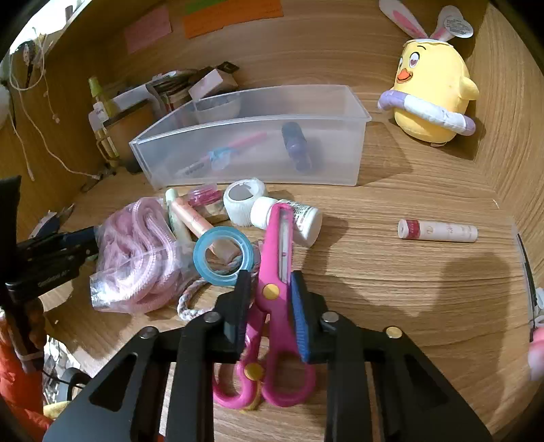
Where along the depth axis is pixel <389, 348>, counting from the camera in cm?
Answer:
5.7
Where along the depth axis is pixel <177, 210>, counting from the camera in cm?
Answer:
17.7
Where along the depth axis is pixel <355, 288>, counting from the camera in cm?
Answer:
12.6
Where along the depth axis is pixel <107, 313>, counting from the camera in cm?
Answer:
13.4
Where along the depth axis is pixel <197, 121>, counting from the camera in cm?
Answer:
32.3
